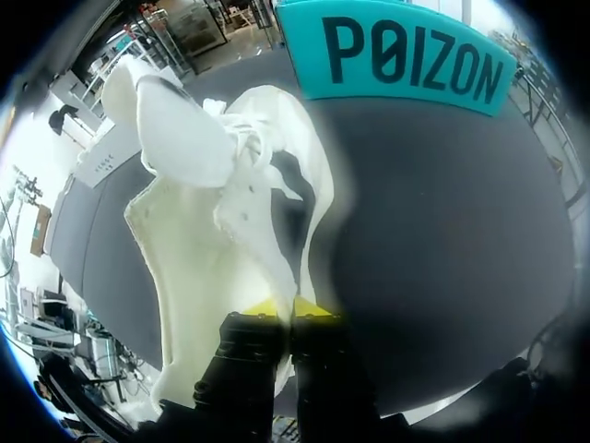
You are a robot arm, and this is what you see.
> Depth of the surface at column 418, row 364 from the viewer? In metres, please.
Roughly 0.110 m
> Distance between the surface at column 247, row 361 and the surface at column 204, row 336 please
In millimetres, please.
Roughly 108 mm
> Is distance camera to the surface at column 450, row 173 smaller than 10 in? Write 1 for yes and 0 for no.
1
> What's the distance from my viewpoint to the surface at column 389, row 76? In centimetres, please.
Roughly 18.5 cm
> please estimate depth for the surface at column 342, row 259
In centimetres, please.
Roughly 16.3 cm
